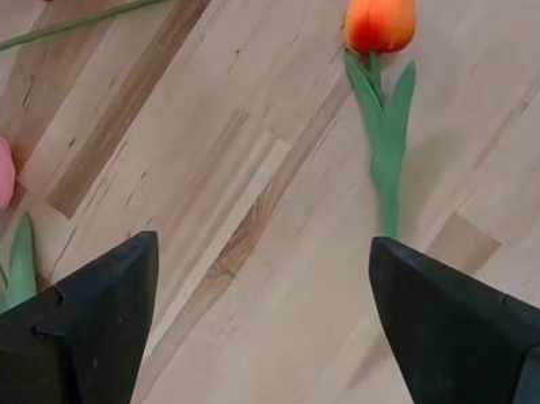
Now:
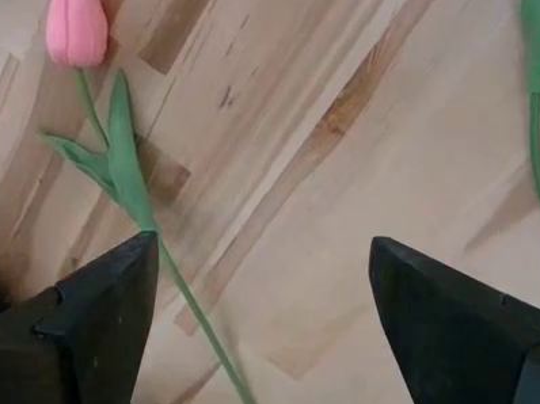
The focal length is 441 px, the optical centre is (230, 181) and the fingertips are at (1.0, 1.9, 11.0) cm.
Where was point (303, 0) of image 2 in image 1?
[195, 159]
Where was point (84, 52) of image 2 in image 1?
out of view
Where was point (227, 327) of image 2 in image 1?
out of view
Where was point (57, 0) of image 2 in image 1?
out of view
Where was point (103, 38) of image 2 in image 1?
[10, 185]
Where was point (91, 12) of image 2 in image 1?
out of view
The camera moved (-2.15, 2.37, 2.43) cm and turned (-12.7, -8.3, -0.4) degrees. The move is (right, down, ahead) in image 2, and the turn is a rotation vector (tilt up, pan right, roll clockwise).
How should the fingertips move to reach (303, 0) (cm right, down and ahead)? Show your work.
Same point in image 1: (195, 159)
Lens distortion: small
With the camera's turn undone = (195, 159) rotated by (12.7, 8.3, 0.4) degrees = (260, 58)
Shift in y = 58 - 0 = 58 px
Pixels from centre = 58 - 181 = -123 px
Depth = (focal length * move down - pixels from centre * move ahead) / shift = (441 * 2.37 - (-123) * 2.43) / 58 = (1045.17 - (-298.89)) / 58 = 1344.06 / 58 = 23.2 cm
Right of the camera = (x - centre x) * depth / focal length = (303 - 230) * 23.2 / 441 = 3.8 cm
Down from the camera = (y - centre y) * depth / focal length = (0 - 181) * 23.2 / 441 = -9.5 cm
Offset = (right, down, depth) - fingertips = (3.8, -9.5, 23.2) - (1.0, 1.9, 11.0) = (2.8, -11.4, 12.2) cm
Is that point where the fingertips would close? no
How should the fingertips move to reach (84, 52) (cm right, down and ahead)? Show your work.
Same point in image 1: out of view, so can't triangulate
Estimated depth ≈ 24.3 cm
Right of the camera = (x - centre x) * depth / focal length = (84 - 230) * 24.3 / 441 = -8.0 cm
Down from the camera = (y - centre y) * depth / focal length = (52 - 181) * 24.3 / 441 = -7.1 cm
Offset = (right, down, depth) - fingertips = (-8.0, -7.1, 24.3) - (1.0, 1.9, 11.0) = (-9.0, -9.0, 13.3) cm
Is that point where the fingertips would close? no
